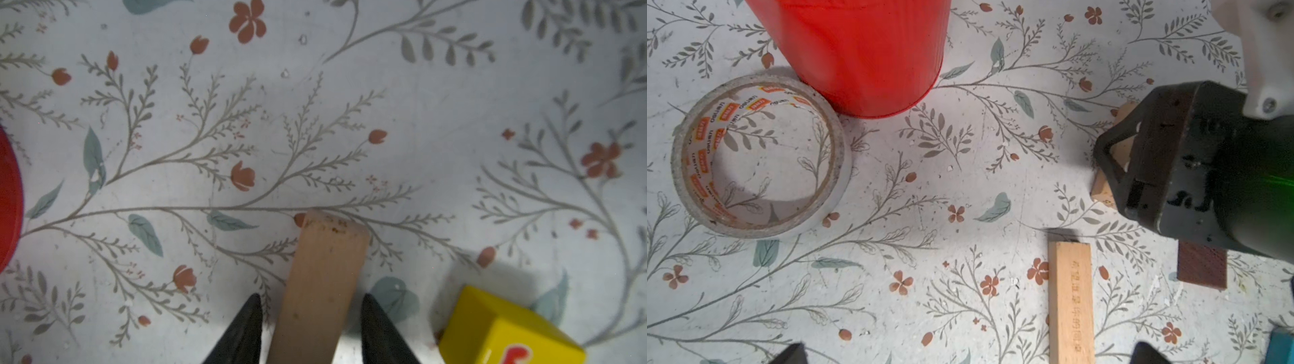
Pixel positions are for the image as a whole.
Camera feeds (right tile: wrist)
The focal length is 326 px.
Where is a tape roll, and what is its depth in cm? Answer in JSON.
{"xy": [760, 157], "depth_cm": 20.8}
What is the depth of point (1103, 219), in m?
0.239
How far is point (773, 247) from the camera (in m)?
0.200
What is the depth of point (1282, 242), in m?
0.122
